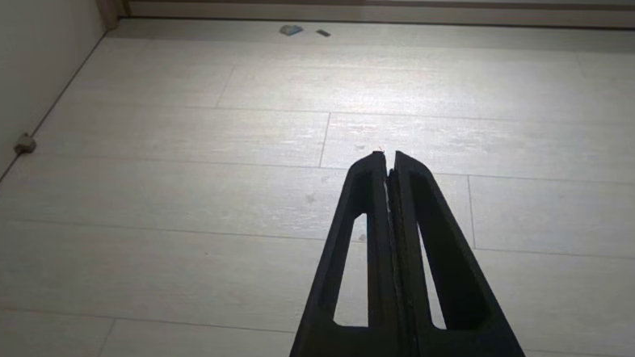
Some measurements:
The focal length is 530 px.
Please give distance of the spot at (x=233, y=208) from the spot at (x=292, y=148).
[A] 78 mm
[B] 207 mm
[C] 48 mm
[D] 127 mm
B
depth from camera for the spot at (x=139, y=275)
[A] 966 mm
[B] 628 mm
A
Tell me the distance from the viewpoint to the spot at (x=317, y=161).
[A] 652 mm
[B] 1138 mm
B
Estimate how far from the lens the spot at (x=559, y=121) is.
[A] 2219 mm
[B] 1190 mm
B
